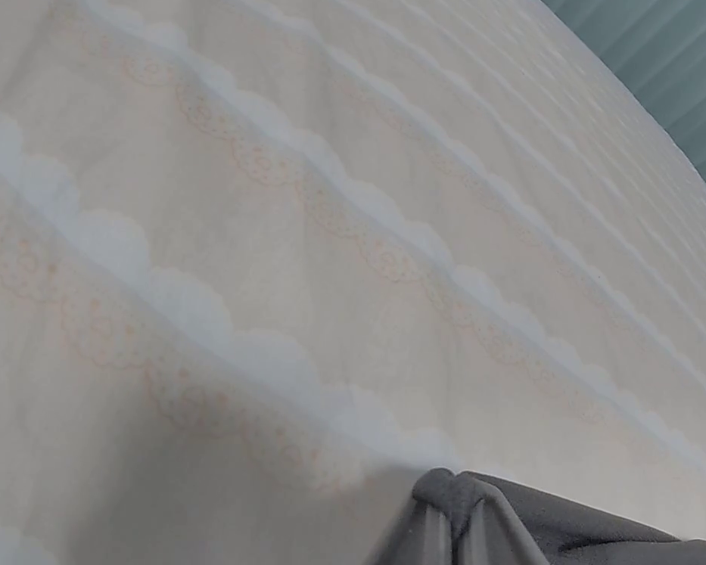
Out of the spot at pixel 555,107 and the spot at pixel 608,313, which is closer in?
the spot at pixel 608,313
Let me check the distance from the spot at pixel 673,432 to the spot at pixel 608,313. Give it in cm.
8.9 centimeters
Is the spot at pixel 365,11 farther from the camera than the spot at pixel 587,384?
yes
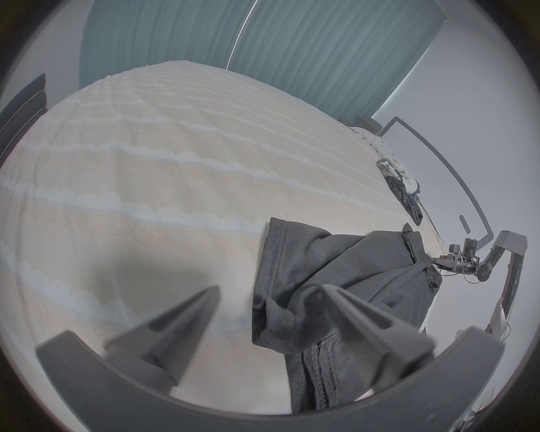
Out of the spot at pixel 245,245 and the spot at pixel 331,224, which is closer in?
the spot at pixel 245,245
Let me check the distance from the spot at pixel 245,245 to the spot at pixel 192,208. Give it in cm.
5.7 centimeters
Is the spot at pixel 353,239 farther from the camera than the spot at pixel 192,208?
yes
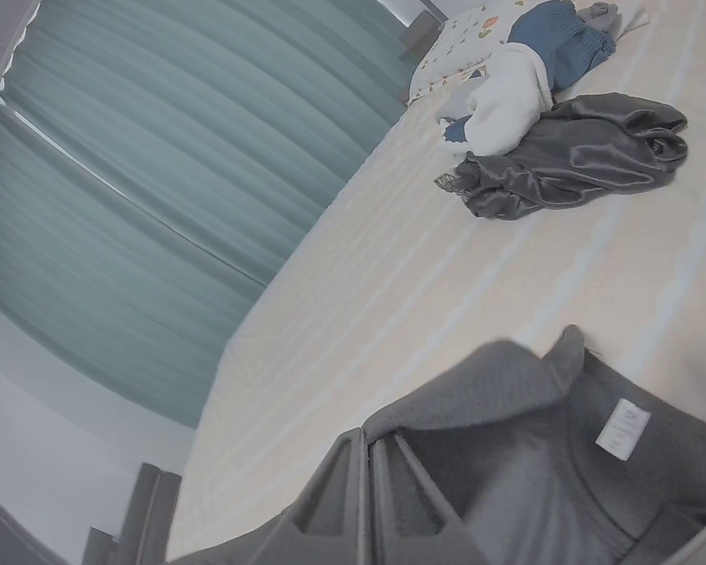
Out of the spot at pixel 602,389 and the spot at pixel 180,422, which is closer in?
the spot at pixel 602,389
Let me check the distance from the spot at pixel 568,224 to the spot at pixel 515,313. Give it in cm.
9.9 centimeters
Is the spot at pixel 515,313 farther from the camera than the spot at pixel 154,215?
no
